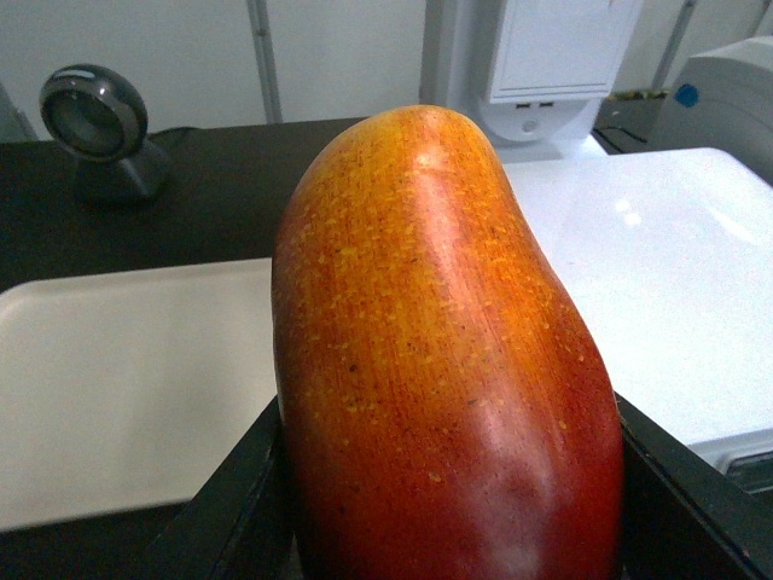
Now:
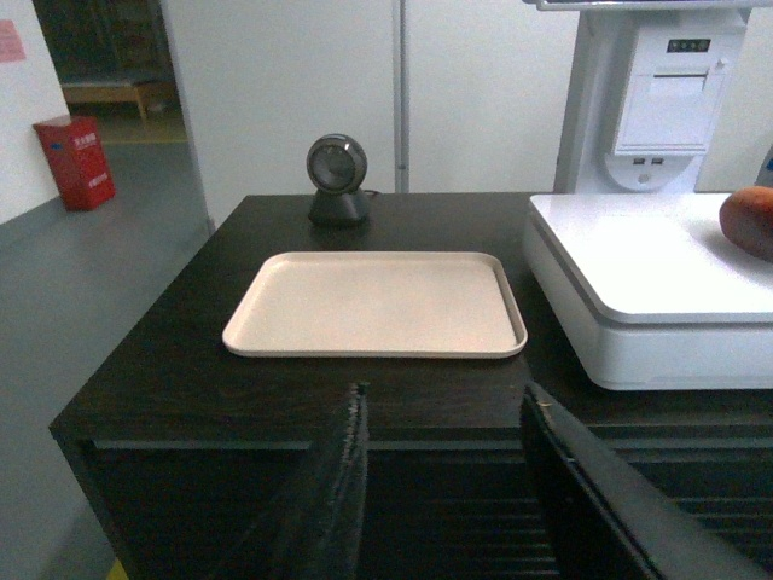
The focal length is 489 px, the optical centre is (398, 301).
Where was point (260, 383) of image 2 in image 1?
out of view
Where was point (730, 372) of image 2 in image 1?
hidden
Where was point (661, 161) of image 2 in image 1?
[551, 104]
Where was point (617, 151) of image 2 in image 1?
[494, 98]
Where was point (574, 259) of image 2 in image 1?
hidden
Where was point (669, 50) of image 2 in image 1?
out of view
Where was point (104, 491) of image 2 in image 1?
out of view
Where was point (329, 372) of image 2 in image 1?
[69, 545]
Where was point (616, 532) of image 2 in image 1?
on the gripper
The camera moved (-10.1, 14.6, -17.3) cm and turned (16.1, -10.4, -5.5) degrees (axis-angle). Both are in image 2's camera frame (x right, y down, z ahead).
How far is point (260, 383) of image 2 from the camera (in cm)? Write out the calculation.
Same point in image 1: out of view, so can't triangulate
Estimated depth ≈ 43.6 cm
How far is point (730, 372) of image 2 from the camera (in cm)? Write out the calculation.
Same point in image 1: hidden, so can't triangulate
Estimated depth ≈ 38.1 cm
